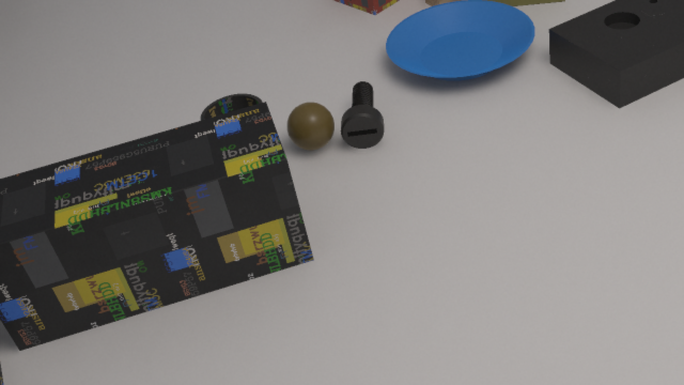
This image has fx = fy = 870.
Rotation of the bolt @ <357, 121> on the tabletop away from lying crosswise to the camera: 88 degrees
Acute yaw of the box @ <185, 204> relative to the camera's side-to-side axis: 15 degrees
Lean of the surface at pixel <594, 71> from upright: 0 degrees
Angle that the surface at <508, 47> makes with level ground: 30 degrees
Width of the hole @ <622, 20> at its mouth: 3.1 centimetres
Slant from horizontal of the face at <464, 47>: 0 degrees
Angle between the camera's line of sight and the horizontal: 39 degrees
